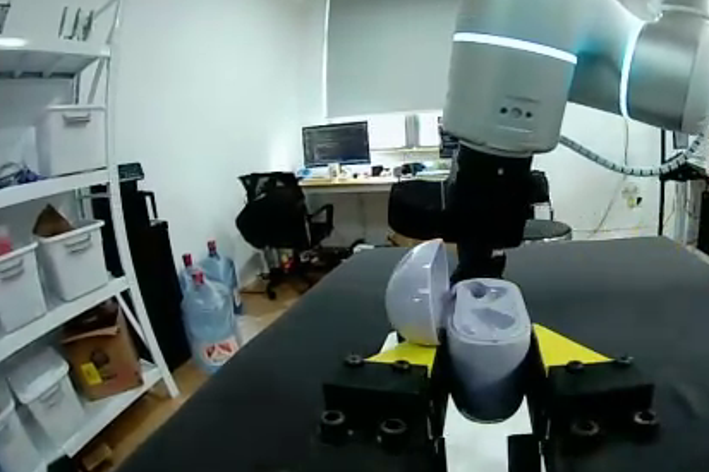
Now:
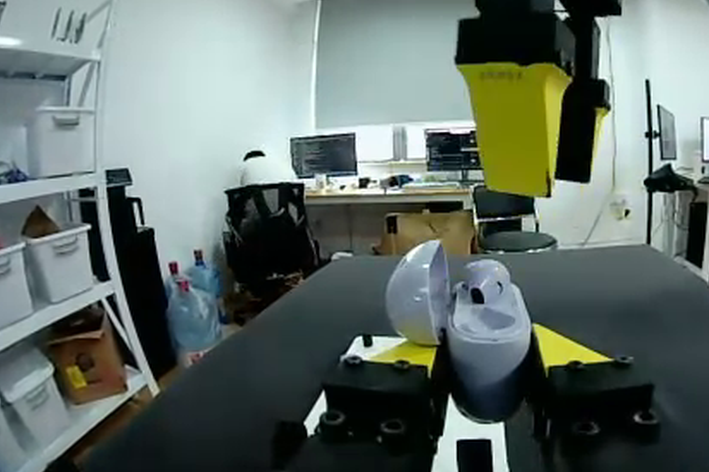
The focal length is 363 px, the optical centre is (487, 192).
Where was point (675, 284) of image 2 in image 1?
[684, 277]
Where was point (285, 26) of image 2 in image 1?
[295, 16]
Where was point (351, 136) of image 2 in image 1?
[363, 124]
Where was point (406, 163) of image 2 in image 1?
[418, 151]
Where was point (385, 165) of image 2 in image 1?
[398, 153]
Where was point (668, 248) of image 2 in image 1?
[680, 236]
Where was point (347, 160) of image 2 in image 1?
[360, 148]
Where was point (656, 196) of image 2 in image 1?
[668, 185]
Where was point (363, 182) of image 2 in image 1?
[376, 171]
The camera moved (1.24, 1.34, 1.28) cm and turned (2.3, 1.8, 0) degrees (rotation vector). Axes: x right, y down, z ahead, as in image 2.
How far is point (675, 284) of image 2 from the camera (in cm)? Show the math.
Same point in image 1: (684, 277)
Lens distortion: too large to triangulate
Depth by eye ≈ 49.9 cm
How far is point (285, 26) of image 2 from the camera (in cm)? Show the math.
Same point in image 1: (295, 16)
Lens distortion: too large to triangulate
Depth by eye ≈ 272.7 cm
